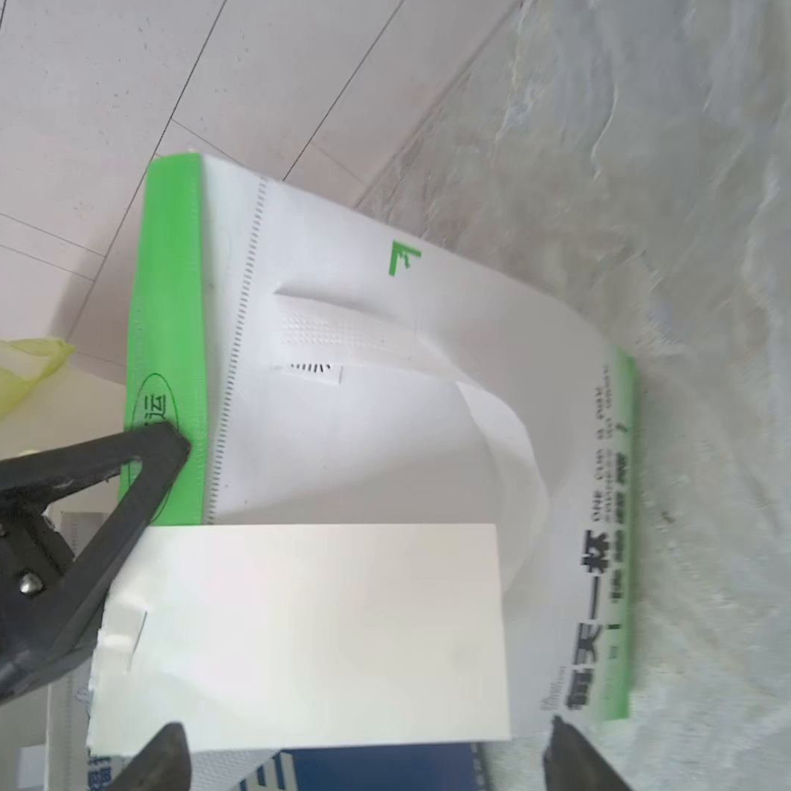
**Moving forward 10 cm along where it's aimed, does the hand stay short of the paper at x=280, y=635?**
Nope.

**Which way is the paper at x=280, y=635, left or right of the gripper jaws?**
Left.

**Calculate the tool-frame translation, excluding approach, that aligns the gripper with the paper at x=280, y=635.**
3.1 cm to the left, 4.3 cm down.

